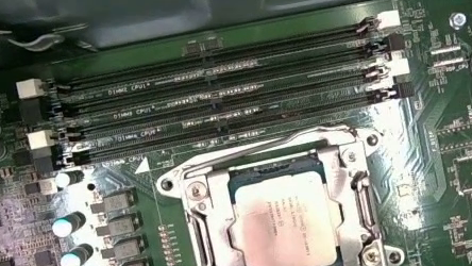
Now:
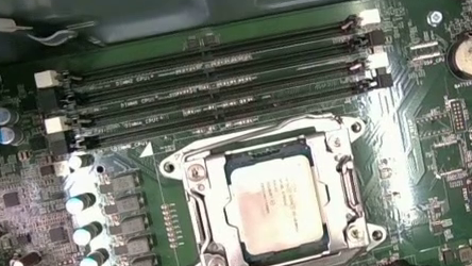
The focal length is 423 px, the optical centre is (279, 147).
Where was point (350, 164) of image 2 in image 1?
[366, 180]
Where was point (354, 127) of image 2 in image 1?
[370, 139]
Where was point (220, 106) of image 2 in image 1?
[223, 118]
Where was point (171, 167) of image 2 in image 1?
[169, 184]
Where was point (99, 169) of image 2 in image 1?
[90, 187]
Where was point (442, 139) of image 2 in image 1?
[466, 153]
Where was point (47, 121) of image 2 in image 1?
[30, 135]
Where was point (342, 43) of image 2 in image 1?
[357, 47]
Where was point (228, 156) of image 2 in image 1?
[231, 173]
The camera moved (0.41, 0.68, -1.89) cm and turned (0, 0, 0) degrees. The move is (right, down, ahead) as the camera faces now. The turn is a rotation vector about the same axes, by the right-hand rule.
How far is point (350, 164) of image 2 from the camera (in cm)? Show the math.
In image 1: (366, 180)
Lens distortion: small
With the camera's turn undone = (366, 180) rotated by (0, 0, 0) degrees = (366, 180)
Disparity in x = 366 - 350 = 16 px
Pixels from centre = 366 - 279 = 87 px
Depth = (focal length * move right - pixels from centre * move ahead) / disparity = (423 * 0.41 - 87 * (-1.89)) / 16 = (173.43 - (-164.43)) / 16 = 337.86 / 16 = 21.1 cm
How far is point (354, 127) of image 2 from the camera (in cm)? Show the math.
In image 1: (370, 139)
Lens distortion: small
With the camera's turn undone = (370, 139) rotated by (0, 0, 0) degrees = (370, 139)
Disparity in x = 370 - 354 = 16 px
Pixels from centre = 370 - 279 = 91 px
Depth = (focal length * move right - pixels from centre * move ahead) / disparity = (423 * 0.41 - 91 * (-1.89)) / 16 = (173.43 - (-171.99)) / 16 = 345.42 / 16 = 21.6 cm
